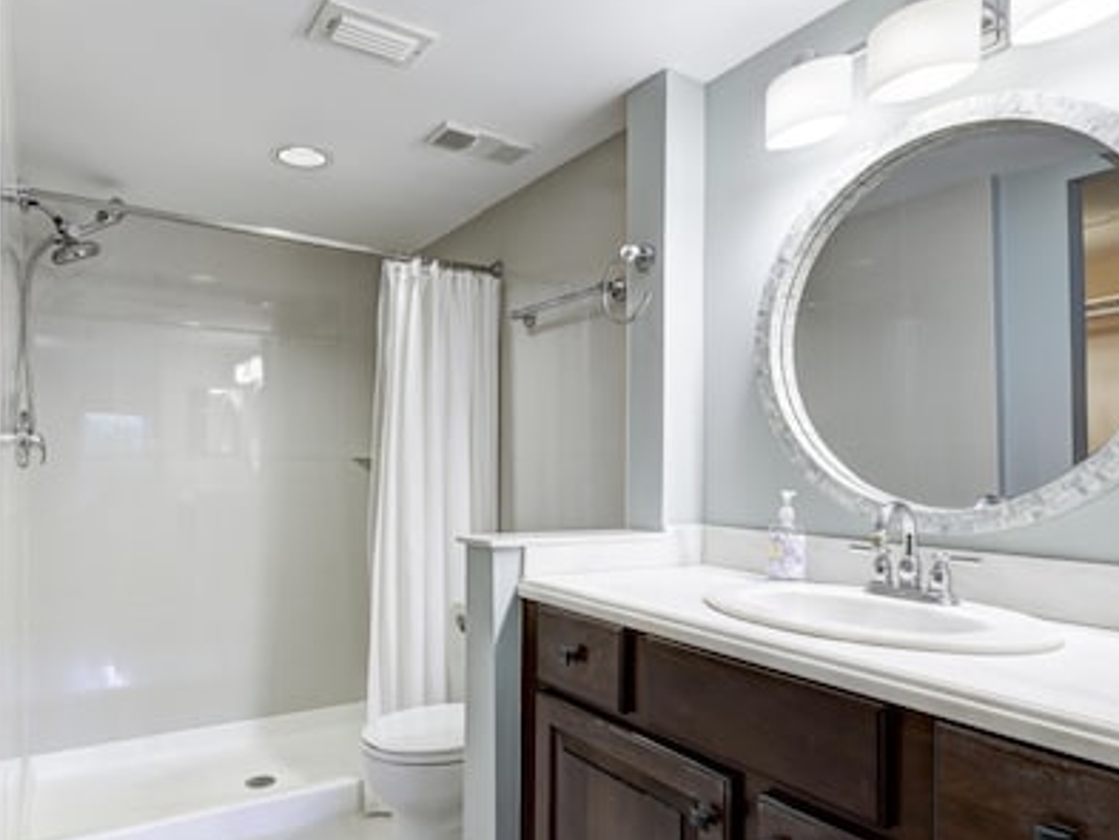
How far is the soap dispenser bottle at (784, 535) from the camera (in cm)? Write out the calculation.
Opposite edges: (786, 489), (786, 580)
Physical size: about 19.8 cm
Apparent size = 580 - 489 = 91 px
Focal length: about 710 px
Depth = focal length * physical size / apparent size = 710 * 19.8 / 91 = 154.5 cm
